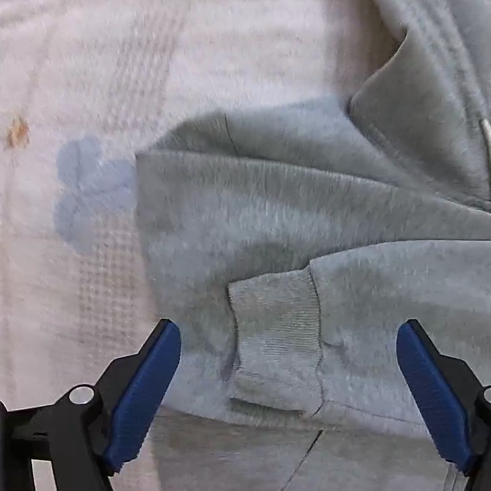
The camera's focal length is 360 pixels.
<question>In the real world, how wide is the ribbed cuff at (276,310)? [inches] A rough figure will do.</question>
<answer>Around 2 inches, I'd say.</answer>
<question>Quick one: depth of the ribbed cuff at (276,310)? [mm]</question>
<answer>I'd estimate 216 millimeters.</answer>
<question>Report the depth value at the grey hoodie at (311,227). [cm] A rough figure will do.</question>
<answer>22 centimeters from the camera.</answer>
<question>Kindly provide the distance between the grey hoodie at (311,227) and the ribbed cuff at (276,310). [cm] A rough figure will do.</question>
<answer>6 centimeters or so.</answer>
